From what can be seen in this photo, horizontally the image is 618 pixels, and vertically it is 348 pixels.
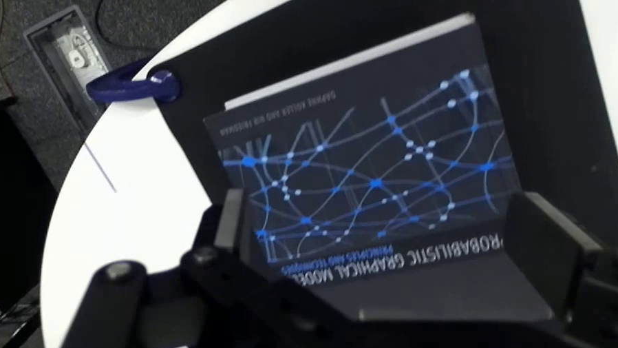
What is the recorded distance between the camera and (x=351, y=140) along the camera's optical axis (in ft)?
1.158

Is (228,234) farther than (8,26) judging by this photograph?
No

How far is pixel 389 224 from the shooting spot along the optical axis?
1.239ft

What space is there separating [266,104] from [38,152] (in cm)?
134.6

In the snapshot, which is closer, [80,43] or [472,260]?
[472,260]

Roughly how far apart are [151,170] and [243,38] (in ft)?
0.596

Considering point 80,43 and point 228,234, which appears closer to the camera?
point 228,234

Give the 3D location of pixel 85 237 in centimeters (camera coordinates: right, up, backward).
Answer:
(-26.9, -7.6, -55.8)

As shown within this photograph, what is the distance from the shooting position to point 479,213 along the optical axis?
36.0 cm

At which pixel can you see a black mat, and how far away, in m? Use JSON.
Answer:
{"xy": [546, 94], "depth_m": 0.394}

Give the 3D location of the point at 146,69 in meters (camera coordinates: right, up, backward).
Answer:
(-0.158, 0.102, -0.447)

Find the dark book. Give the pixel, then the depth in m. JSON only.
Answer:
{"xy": [366, 170], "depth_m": 0.361}

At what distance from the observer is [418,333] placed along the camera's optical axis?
90 millimetres

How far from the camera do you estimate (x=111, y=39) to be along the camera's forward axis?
1221 mm

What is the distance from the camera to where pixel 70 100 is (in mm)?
1340

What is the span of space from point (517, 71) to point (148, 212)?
39.7 centimetres

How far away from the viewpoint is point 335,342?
3.28 inches

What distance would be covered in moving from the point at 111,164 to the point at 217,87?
161mm

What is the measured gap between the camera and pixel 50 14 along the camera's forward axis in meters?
1.219
